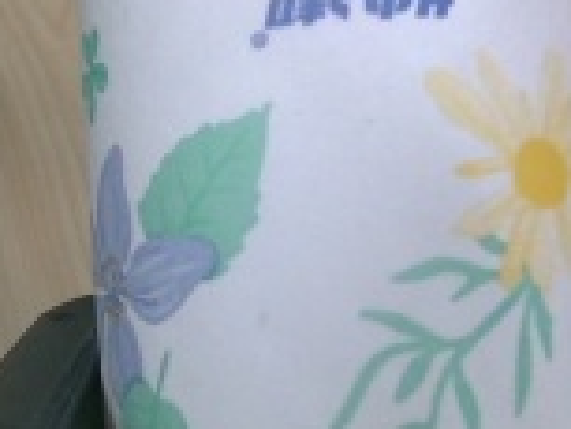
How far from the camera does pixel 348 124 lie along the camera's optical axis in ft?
0.186

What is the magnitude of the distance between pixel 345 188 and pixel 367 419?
0.052 feet

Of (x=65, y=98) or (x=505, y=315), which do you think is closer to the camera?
(x=505, y=315)

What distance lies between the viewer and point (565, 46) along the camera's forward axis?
0.062 m

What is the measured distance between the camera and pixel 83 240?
0.757 feet

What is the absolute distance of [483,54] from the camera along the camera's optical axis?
5.9 centimetres

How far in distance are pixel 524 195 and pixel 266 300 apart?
2.0cm

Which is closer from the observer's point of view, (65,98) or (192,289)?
(192,289)

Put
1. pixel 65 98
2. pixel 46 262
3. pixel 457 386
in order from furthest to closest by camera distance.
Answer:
pixel 65 98 → pixel 46 262 → pixel 457 386

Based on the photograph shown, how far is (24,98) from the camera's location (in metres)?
0.267

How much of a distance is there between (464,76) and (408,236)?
0.012m

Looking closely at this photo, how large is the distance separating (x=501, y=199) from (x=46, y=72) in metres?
0.240

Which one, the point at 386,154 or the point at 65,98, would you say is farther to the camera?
the point at 65,98

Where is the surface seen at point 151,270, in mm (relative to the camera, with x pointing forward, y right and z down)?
(62, -10, 4)

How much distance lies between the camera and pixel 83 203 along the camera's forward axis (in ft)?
0.784

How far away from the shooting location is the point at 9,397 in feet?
0.226

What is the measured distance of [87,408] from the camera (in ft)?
0.235

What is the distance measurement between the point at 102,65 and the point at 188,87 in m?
0.012

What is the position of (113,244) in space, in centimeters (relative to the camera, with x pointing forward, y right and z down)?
(6.6, -1.4, 0.3)

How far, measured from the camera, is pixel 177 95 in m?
0.062

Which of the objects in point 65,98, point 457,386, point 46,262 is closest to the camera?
point 457,386

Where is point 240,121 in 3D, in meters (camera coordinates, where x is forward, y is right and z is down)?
(0.059, -0.003, -0.006)
